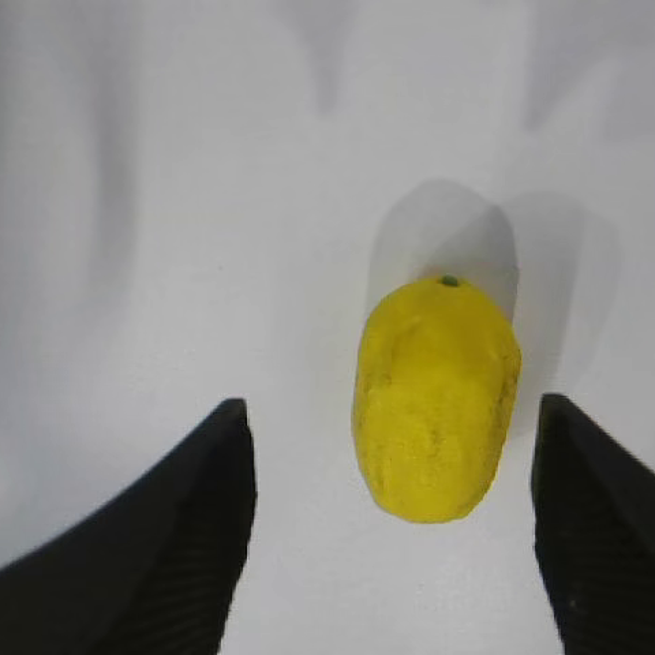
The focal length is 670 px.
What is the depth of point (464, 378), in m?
0.162
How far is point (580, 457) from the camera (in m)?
0.095
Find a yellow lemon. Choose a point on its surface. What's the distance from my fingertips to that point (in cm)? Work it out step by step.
Where the fingertips would meet: at (388, 443), depth ≈ 12.1 cm
Yellow lemon: at (438, 354), depth ≈ 16.3 cm
Forward = object depth − fingertip depth = 16.3 − 12.1 = 4.2 cm
Right of the fingertips ≈ 1.2 cm
Down from the fingertips ≈ -1.3 cm
Total distance = √(forward² + right² + down²) = √(4.2² + 1.2² + (-1.3)²) = 4.6 cm
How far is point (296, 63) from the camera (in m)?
0.192
